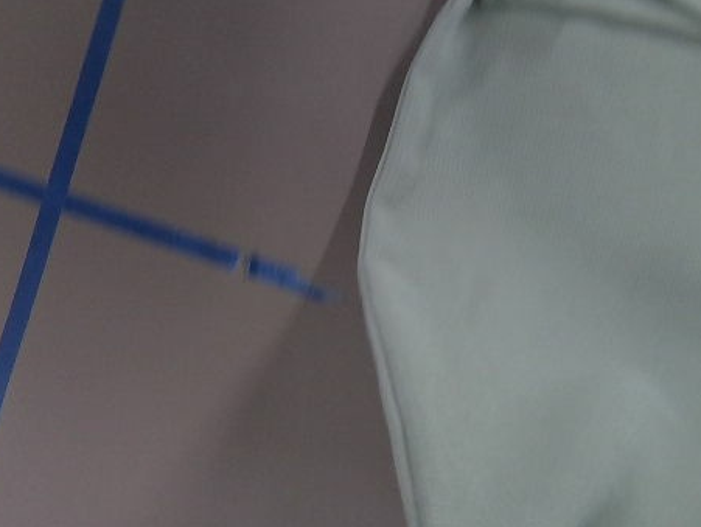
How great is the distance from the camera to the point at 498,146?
352 mm

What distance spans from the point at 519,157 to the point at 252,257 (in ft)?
0.46

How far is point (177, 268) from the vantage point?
0.36 metres

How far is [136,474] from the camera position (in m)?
0.36

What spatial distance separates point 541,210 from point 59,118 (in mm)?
235

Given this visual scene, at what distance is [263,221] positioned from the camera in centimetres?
35.5

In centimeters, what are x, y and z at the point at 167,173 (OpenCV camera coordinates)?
(-8.8, -4.3, 35.4)

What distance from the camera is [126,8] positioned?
13.76 inches

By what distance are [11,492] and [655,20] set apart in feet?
1.28

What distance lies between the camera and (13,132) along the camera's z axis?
0.35m

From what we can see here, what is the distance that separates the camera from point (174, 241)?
1.162 ft

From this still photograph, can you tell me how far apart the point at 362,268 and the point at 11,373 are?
179 mm

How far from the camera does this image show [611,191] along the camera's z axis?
35.3 cm

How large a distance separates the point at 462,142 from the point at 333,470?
0.17 meters

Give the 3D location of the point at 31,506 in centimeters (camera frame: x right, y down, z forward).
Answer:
(-15.8, 12.1, 36.0)

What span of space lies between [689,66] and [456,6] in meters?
0.12

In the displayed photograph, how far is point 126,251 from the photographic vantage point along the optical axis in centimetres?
35.5

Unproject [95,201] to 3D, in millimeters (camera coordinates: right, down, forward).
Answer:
(-122, -30, 353)
